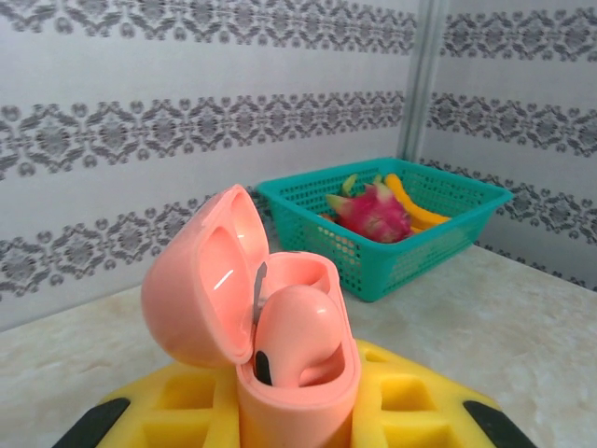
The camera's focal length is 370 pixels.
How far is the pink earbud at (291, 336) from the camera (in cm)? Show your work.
True size ≈ 1.5 cm
Endpoints: (255, 336), (341, 336)
Size in the image = 341 - 255 = 86 px
Depth = focal length × true size / size in the image = 370 × 1.5 / 86 = 6.5 cm
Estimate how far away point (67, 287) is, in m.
0.437
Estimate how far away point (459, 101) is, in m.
0.689
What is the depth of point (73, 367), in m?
0.365
